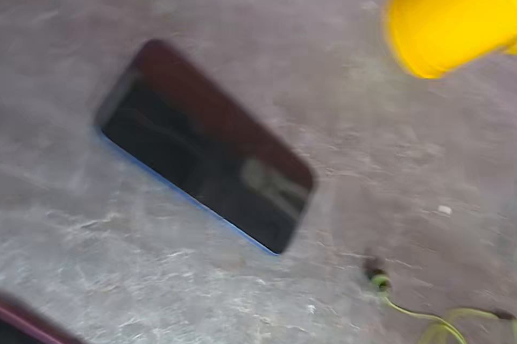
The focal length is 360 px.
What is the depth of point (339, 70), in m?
0.31
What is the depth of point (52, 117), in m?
0.20
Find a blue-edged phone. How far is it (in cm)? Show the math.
Location: (167, 115)
Endpoints: (120, 79), (302, 214)
Span in pixels = √((302 - 120)² + (214 - 79)²) = 227 px
Actual span ≈ 14.3 cm
Depth = focal length · actual span / span in pixels = 360 · 14.3 / 227 = 22.7 cm
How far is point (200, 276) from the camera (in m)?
0.24
